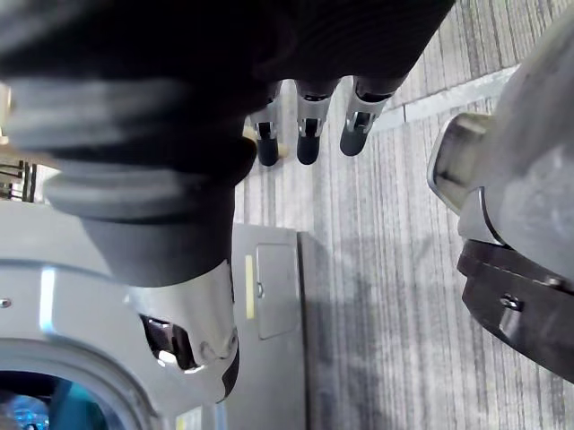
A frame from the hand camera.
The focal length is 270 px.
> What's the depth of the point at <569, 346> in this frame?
~6.5 centimetres
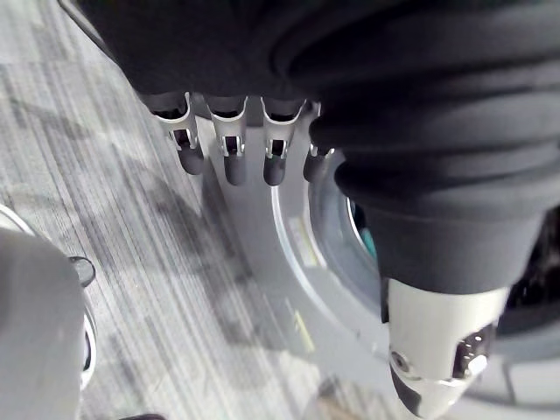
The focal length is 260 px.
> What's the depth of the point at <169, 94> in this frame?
~9.9 centimetres
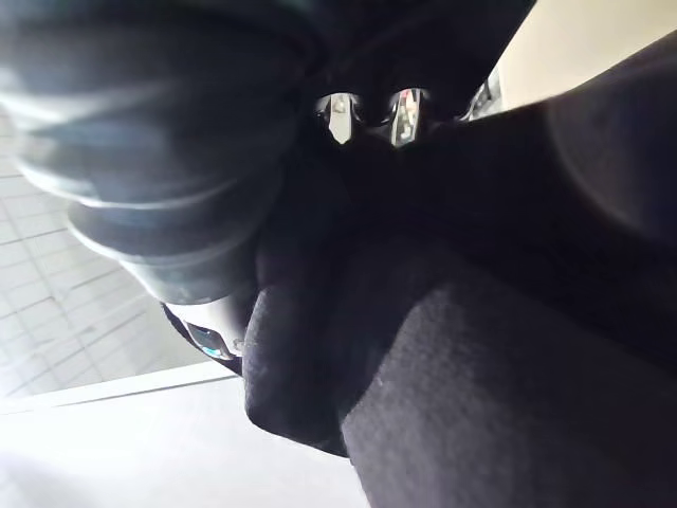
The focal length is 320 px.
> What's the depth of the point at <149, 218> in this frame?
~5.5 centimetres
